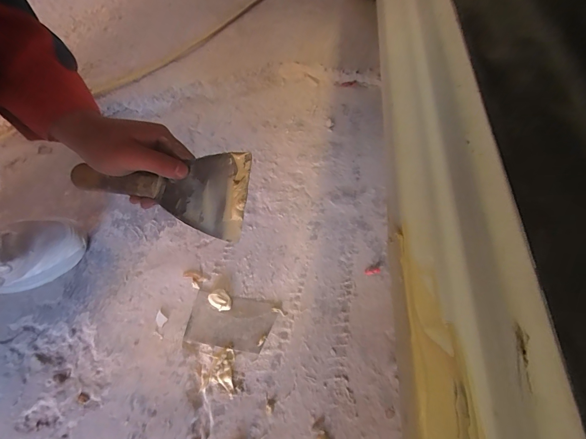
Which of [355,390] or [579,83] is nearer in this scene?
[579,83]

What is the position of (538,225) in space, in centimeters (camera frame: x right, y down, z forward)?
(11.0, 0.3, 13.7)

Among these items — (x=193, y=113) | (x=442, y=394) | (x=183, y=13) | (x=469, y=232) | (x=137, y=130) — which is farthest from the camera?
(x=183, y=13)

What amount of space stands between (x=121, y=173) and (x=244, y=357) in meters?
0.293

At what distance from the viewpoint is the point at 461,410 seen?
5.15 inches

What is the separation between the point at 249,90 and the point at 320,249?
17.03 inches

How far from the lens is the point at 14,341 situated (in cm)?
43.4

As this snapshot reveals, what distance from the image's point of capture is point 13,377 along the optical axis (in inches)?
16.23

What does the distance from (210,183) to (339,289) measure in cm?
27.7

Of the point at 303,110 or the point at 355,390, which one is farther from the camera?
the point at 303,110

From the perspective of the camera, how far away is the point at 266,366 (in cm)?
43.3

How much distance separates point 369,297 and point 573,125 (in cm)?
36.5

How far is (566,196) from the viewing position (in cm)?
14.5

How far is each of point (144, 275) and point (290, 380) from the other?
0.276 metres

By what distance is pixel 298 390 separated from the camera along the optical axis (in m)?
0.420

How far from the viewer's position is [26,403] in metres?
0.399

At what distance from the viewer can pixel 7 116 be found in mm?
335

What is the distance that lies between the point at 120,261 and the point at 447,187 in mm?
497

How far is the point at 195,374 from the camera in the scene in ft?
1.388

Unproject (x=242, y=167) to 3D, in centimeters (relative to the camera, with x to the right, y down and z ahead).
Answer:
(-5.4, -5.6, 32.8)

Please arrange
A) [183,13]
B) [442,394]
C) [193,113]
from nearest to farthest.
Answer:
[442,394], [193,113], [183,13]

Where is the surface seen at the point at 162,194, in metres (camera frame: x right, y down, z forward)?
(-0.143, -0.027, 0.336)

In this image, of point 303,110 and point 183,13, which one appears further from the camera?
point 183,13
